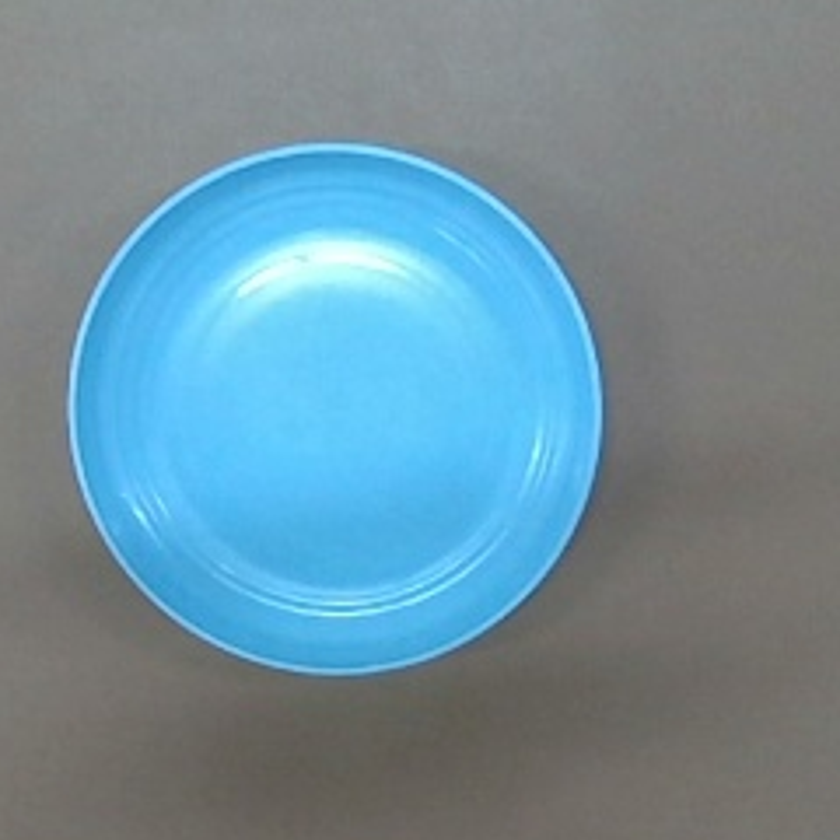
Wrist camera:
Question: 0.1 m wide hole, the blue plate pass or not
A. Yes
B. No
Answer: B

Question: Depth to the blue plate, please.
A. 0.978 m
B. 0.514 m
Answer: B

